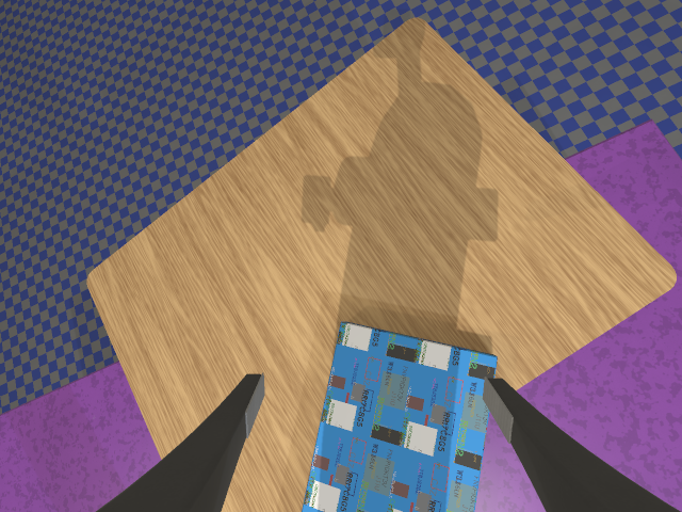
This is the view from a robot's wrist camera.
- How far does the camera sit from the spot at pixel [78, 15]?
- Around 1.488 m.
- Does the camera see the box at pixel [400, 426] from a shorter distance than the spot at pixel [442, 233]? Return a boolean.
- True
- Is the spot at pixel [27, 162] nearer the camera than the spot at pixel [572, 254] is? Return a boolean.
- False
